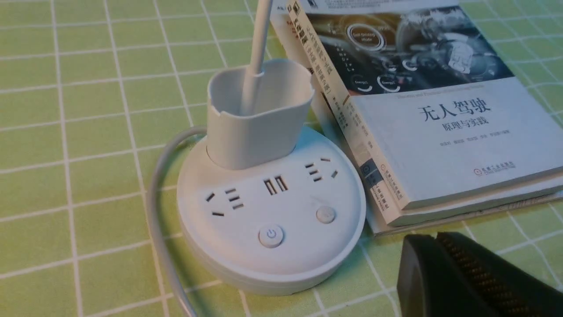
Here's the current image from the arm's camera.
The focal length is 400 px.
Q: Measure the straight-line distance from pixel column 236, row 157 to pixel column 285, row 284. In cm, please. Just the number.
A: 8.8
Q: Distance of pixel column 518, row 252 relative to pixel column 239, row 296 (cm)? Just the number.
A: 22.6
Q: how much further back is pixel column 144, row 152 compared to pixel column 411, row 298
In cm, please. Just the number.
A: 20.5
Q: Do you think pixel column 518, row 252 or pixel column 239, row 296 is closer to the camera?
A: pixel column 239, row 296
Q: Taking depth into account, what's the distance between pixel column 144, row 152 and pixel column 411, row 298 (cm)? Just the number.
A: 25.4
